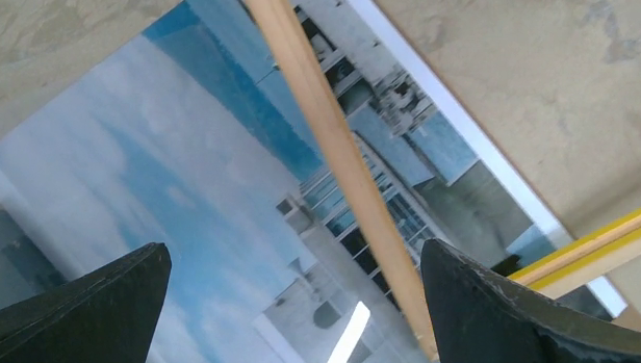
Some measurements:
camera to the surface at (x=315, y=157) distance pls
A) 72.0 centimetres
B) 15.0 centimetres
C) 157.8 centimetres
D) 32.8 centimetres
D
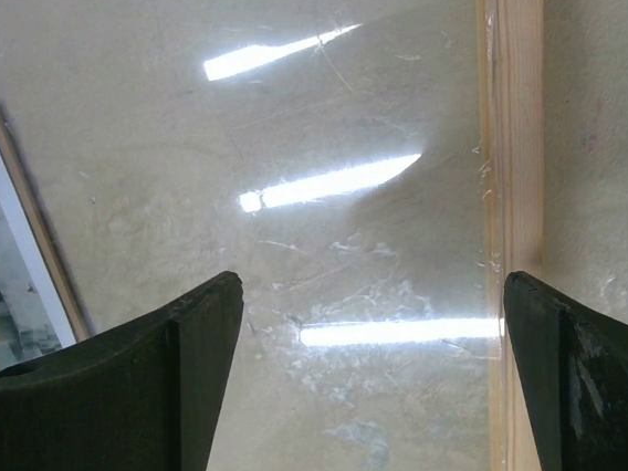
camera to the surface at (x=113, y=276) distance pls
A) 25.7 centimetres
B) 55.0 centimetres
A
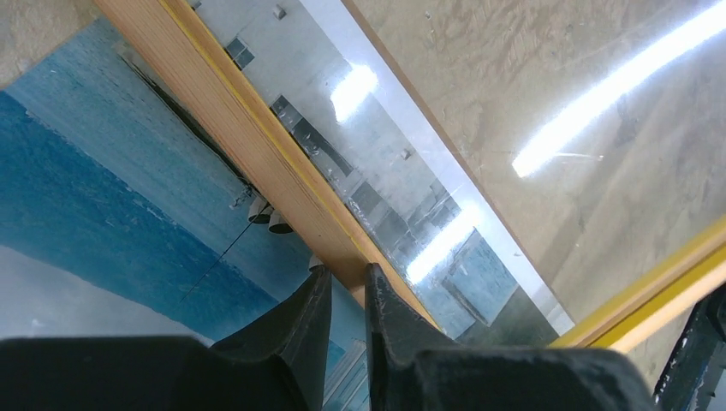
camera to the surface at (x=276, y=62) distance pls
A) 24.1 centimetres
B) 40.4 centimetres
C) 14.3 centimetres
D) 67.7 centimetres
C
